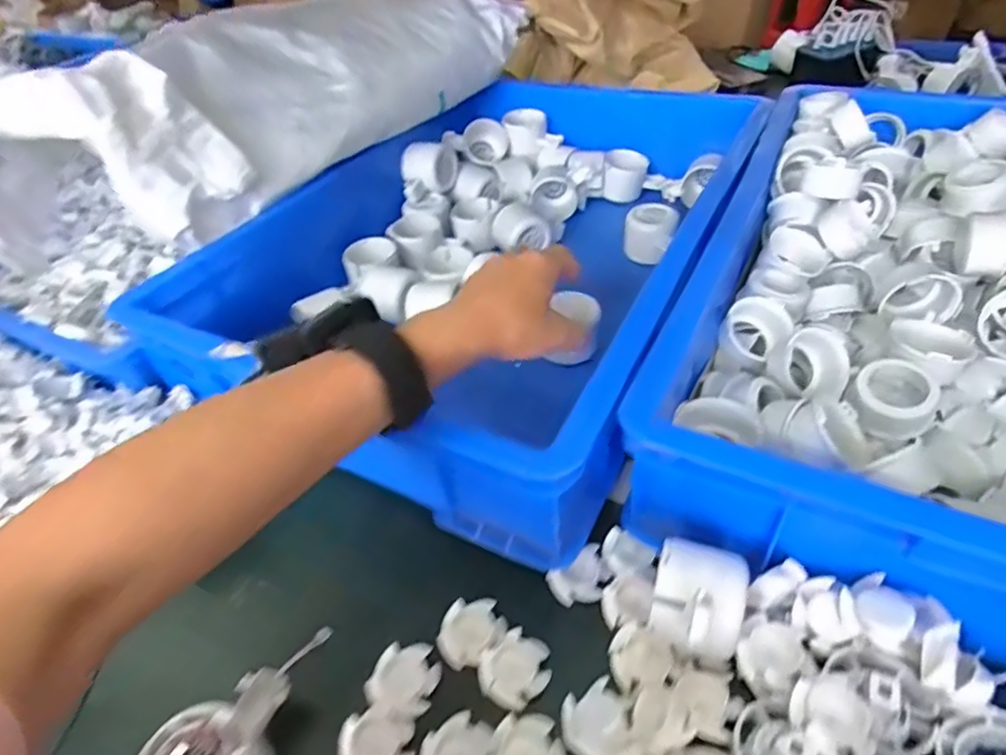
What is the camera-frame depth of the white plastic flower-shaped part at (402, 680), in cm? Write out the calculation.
Edges: (422, 643), (394, 713)
Real size across the line of sight ≈ 4.7 cm
Size in pixels = √((422 - 394)² + (713 - 643)²) = 75 px
Focal length ≈ 580 px
Depth = focal length × real size / size in pixels = 580 × 4.7 / 75 = 36.3 cm
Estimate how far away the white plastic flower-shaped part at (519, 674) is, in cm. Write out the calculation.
Edges: (486, 696), (545, 643)
Real size across the line of sight ≈ 4.8 cm
Size in pixels = √((545 - 486)² + (696 - 643)²) = 79 px
Depth = focal length × real size / size in pixels = 580 × 4.8 / 79 = 35.2 cm
